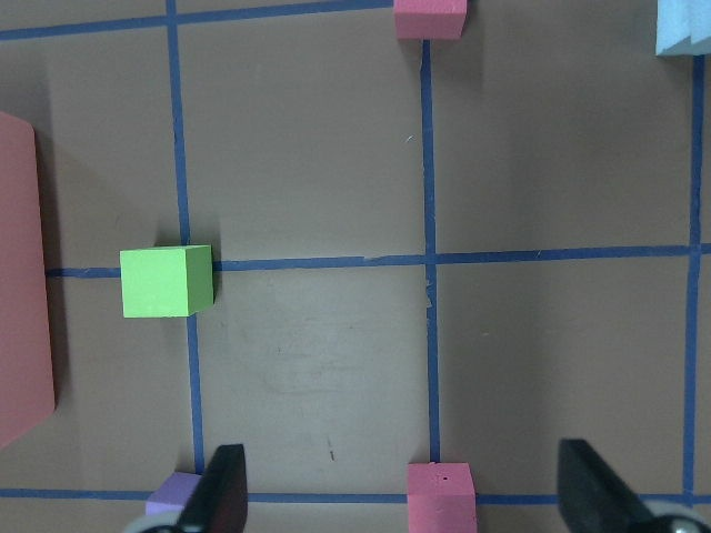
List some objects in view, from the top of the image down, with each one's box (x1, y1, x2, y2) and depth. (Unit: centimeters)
pink block: [0, 112, 54, 447], 48.6 cm
green cube: [120, 245, 213, 318], 44.6 cm
pink block: [408, 463, 477, 533], 45.2 cm
pink block: [146, 472, 200, 515], 48.7 cm

